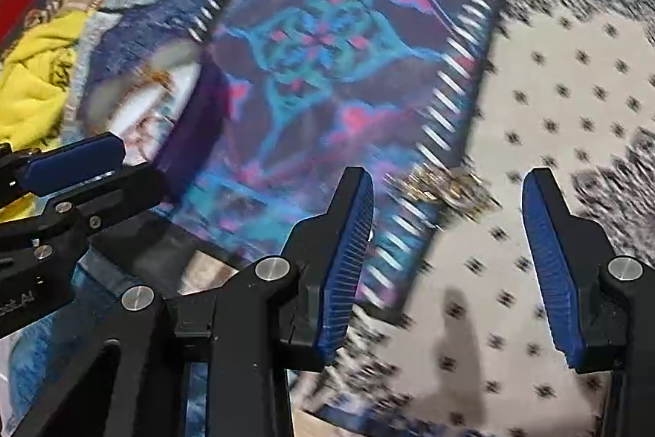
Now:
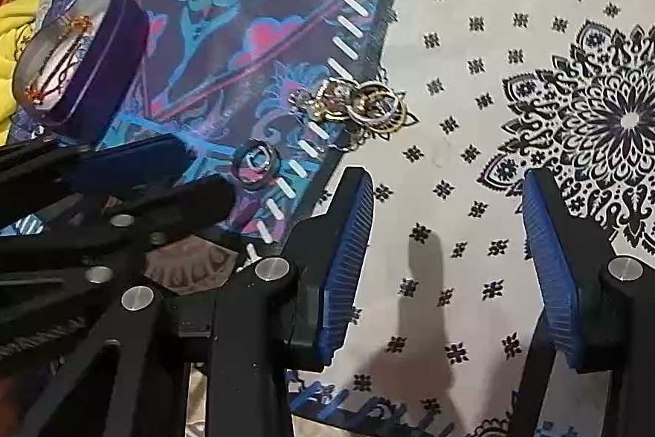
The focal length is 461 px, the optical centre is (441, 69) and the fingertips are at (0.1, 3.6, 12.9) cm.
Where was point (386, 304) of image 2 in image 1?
[482, 356]
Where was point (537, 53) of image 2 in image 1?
[600, 154]
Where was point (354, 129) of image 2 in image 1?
[445, 210]
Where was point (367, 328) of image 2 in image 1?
[462, 375]
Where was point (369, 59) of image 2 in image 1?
[459, 150]
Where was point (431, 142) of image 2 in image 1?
[512, 224]
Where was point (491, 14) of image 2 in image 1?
[562, 117]
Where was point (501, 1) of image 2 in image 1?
[571, 107]
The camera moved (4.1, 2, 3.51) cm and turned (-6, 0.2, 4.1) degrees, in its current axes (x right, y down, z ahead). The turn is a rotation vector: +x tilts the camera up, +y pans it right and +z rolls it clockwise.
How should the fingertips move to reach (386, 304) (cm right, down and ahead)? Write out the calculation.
In image 1: (482, 356)
Lens distortion: too large to triangulate
Depth ≈ 14.0 cm
Right of the camera ≈ -1.8 cm
Down from the camera ≈ 7.9 cm
Offset = (right, down, depth) − fingertips = (-1.8, 7.9, 14.0) − (0.1, 3.6, 12.9) = (-1.9, 4.3, 1.1) cm
Between the fingers? no
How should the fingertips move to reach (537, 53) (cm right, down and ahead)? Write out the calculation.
In image 1: (600, 154)
Lens distortion: too large to triangulate
Depth ≈ 18.5 cm
Right of the camera = (x − centre x) × depth ÷ focal length = (537 − 441) × 18.5 ÷ 461 = 3.9 cm
Down from the camera = (y − centre y) × depth ÷ focal length = (53 − 69) × 18.5 ÷ 461 = -0.6 cm
Offset = (right, down, depth) − fingertips = (3.9, -0.6, 18.5) − (0.1, 3.6, 12.9) = (3.8, -4.2, 5.6) cm
Between the fingers? no
